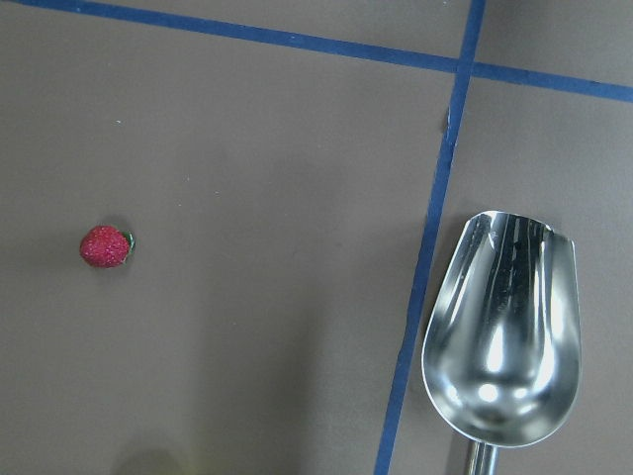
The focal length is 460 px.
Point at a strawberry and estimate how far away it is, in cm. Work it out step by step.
Pixel: (106, 246)
Edges: (107, 226), (107, 267)
Size in the image = 267 - 226 = 41 px
True size: about 3.0 cm
Depth = focal length * true size / size in the image = 460 * 3.0 / 41 = 33.7 cm
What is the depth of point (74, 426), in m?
0.352
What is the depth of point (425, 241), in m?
0.323
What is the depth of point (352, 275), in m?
0.328
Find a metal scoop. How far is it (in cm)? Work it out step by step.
Pixel: (501, 346)
Edges: (501, 212), (501, 446)
Size in the image = 446 - 212 = 234 px
True size: about 14.9 cm
Depth = focal length * true size / size in the image = 460 * 14.9 / 234 = 29.3 cm
